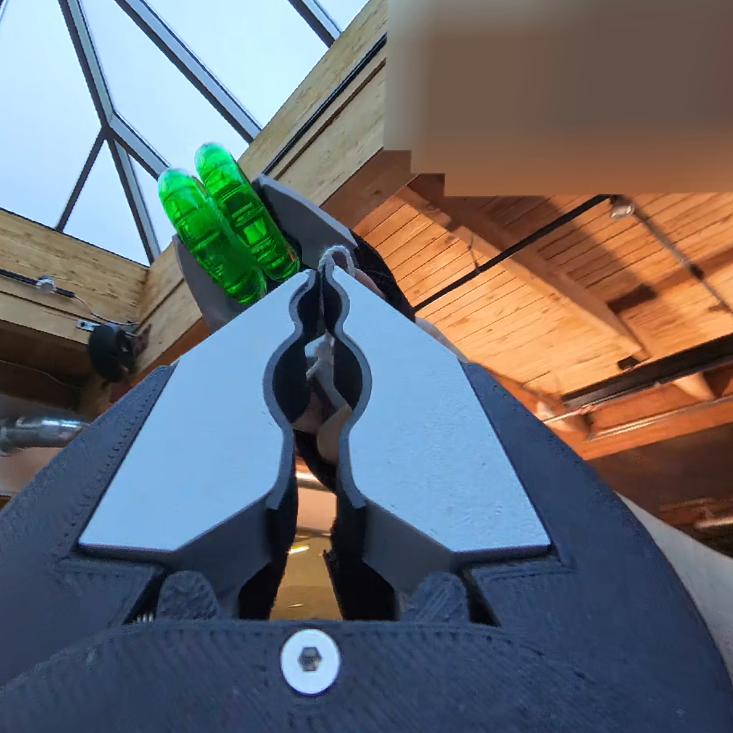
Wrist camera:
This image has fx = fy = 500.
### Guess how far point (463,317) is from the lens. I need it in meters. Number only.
4.04

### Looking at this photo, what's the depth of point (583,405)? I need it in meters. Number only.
4.65

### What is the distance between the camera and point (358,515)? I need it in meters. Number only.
0.07

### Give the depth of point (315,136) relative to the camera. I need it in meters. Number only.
2.31

